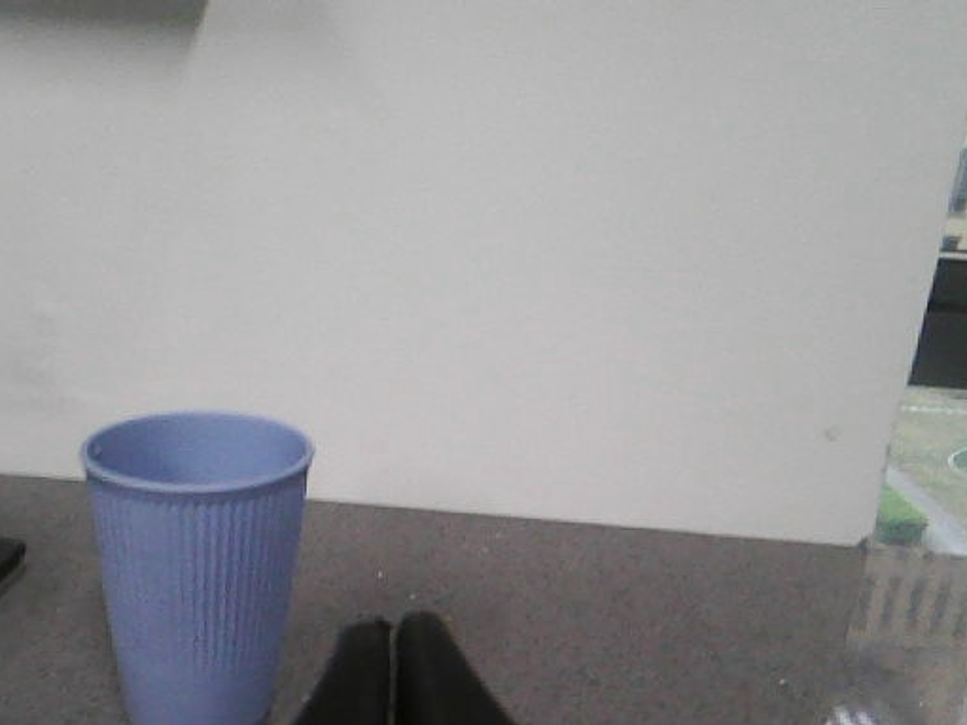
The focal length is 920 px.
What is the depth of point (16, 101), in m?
0.53
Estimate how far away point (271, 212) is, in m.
0.54
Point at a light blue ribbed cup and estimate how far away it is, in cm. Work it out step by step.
Position in the image: (197, 491)
Edge pixels: (103, 578), (292, 578)
Size in the image = 292 - 103 = 189 px
Physical size: about 6.6 cm
Distance from the camera = focal length * physical size / size in the image = 920 * 6.6 / 189 = 32.1 cm
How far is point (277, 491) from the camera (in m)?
0.32
